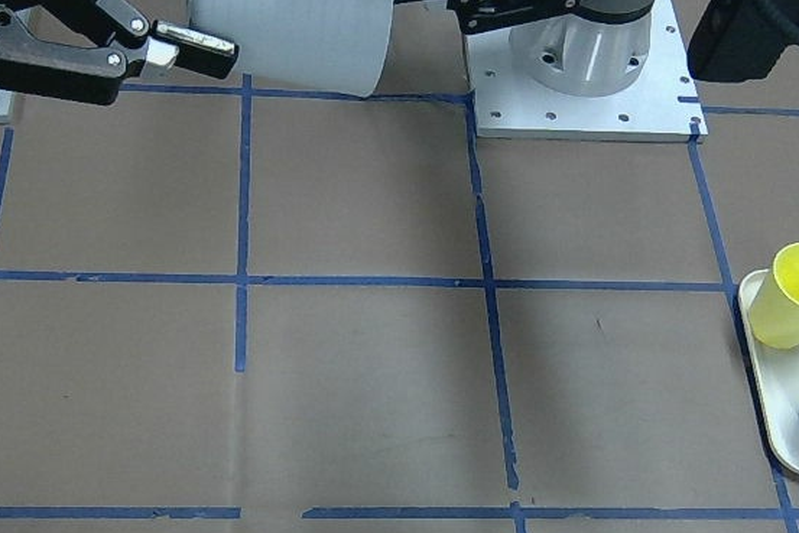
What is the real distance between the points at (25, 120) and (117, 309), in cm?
25.8
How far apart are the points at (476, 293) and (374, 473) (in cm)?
21.9
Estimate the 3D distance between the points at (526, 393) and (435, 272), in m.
0.153
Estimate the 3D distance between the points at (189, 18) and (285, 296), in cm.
53.2
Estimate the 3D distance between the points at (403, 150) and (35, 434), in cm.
47.5
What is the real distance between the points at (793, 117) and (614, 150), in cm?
21.2
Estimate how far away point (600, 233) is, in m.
1.021
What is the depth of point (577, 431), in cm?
90.6
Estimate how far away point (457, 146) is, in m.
1.065
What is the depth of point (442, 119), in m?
1.084
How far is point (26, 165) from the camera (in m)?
1.030
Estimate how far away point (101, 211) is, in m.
1.002
